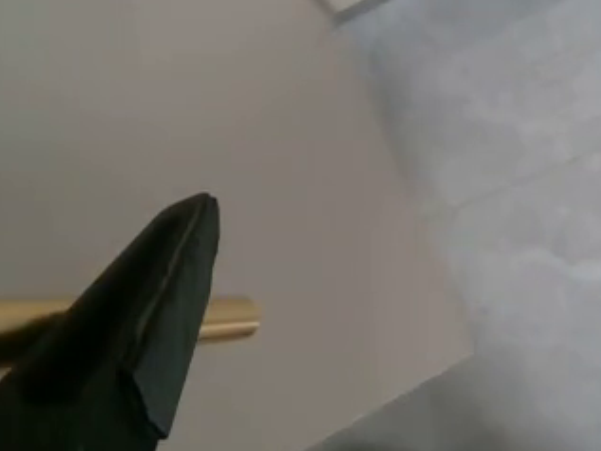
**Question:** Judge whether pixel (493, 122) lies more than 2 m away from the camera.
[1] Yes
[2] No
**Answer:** 2

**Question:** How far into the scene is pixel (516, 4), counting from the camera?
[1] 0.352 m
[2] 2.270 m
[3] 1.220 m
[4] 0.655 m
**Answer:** 4

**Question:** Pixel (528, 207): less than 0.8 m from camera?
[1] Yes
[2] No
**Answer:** 1

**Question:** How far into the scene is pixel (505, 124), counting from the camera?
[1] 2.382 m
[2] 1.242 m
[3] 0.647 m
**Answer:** 3

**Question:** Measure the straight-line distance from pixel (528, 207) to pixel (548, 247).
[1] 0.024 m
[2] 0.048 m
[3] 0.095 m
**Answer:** 2

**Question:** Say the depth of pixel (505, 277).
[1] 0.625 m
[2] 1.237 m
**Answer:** 1

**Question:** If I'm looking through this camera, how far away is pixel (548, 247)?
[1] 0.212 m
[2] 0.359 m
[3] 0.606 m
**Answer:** 3

